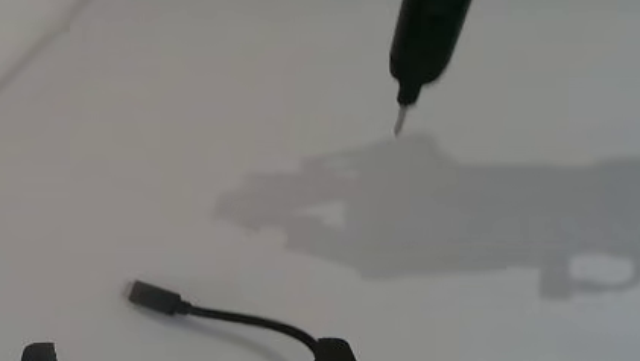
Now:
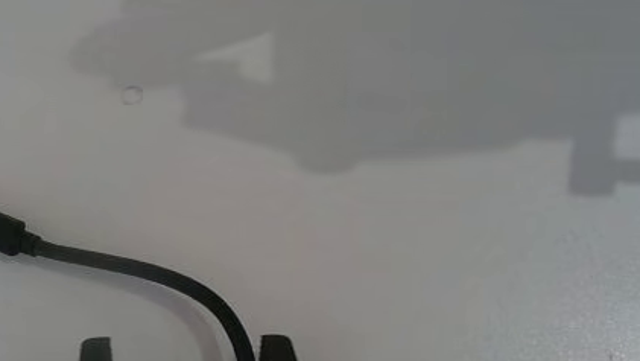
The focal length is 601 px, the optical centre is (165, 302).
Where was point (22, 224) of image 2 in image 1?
[178, 296]
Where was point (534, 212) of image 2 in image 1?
[520, 309]
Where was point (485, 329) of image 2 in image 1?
out of view
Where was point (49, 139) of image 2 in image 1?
[195, 255]
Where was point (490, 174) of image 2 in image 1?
[489, 285]
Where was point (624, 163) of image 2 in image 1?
[579, 282]
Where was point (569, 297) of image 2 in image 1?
out of view
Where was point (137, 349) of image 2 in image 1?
out of view
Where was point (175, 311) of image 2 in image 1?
out of view
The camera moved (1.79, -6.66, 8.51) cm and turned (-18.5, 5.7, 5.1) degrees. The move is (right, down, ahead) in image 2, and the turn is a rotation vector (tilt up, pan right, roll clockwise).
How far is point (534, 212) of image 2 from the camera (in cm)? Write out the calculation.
Same point in image 1: (520, 309)
Lens distortion: small
With the camera's turn undone = (520, 309) rotated by (18.5, -5.7, -5.1) degrees = (451, 84)
Disparity in y = 84 − 212 = -128 px
Pixels from centre = 84 − 302 = -218 px
Depth = (focal length × move down − pixels from centre × move ahead) ÷ disparity = (601 × (-6.66) − (-218) × 8.51) ÷ (-128) = (-4002.66 − (-1855.18)) ÷ (-128) = -2147.48 ÷ (-128) = 16.8 cm
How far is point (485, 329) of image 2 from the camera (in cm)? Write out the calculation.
Same point in image 1: out of view, so can't triangulate
Estimated depth ≈ 16.4 cm
